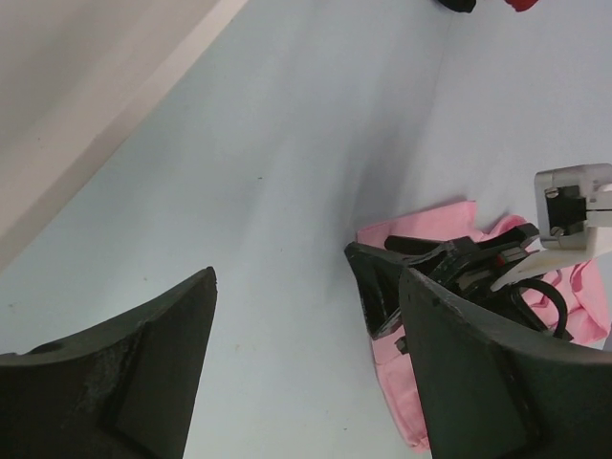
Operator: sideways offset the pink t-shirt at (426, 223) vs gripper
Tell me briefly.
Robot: About 0.117 metres right.
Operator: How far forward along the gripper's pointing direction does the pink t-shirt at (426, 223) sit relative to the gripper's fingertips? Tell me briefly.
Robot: 0.158 metres ahead.
